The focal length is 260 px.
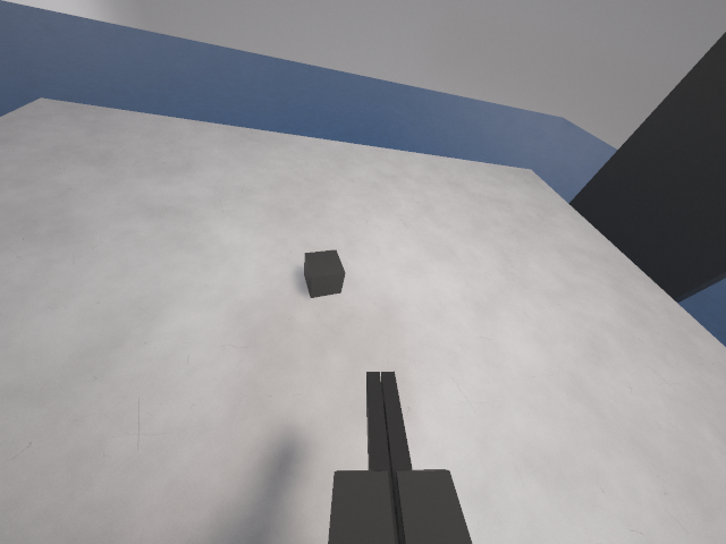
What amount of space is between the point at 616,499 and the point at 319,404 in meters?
0.249

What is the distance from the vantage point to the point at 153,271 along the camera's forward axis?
0.260 metres

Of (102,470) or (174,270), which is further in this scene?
(174,270)

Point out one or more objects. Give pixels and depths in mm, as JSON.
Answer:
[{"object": "block", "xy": [323, 273], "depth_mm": 256}]

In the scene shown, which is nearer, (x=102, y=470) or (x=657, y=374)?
(x=102, y=470)

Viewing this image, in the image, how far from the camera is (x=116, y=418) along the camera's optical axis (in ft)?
0.587

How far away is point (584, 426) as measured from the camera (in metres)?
0.240

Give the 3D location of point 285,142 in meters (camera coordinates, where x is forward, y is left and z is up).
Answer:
(0.502, 0.151, 0.253)

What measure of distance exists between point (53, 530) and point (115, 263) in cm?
20.6

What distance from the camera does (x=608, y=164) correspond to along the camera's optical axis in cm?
114.9

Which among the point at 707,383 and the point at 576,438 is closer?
the point at 576,438

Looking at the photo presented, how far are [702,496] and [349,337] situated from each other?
0.329m

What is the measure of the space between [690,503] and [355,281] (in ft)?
1.131

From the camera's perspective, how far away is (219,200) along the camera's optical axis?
35.2 centimetres

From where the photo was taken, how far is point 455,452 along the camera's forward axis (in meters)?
0.205

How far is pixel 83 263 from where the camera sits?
0.824ft

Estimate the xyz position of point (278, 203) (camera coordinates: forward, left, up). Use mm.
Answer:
(372, 122, 99)

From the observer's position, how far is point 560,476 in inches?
8.20
